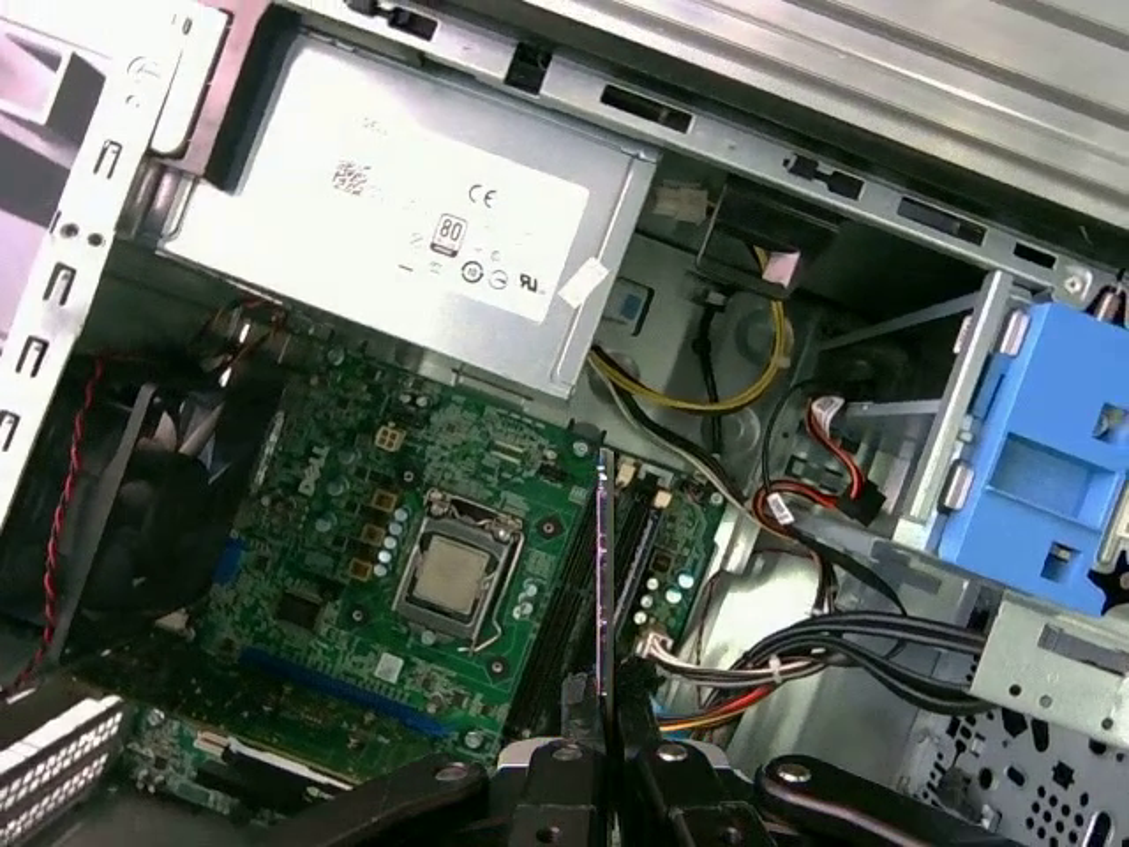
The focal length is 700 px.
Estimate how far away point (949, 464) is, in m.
0.21
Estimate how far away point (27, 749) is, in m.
0.27
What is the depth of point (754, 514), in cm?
33.3
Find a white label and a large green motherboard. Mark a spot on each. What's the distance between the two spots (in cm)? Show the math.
White label: at (477, 224), depth ≈ 20.9 cm
Large green motherboard: at (397, 600), depth ≈ 34.7 cm
Offset across the image ≈ 15.6 cm
Depth offset = 34.7 − 20.9 = 13.8 cm
Distance = √(offset across the image² + depth offset²) = √(15.6² + 13.8²) = 20.8 cm
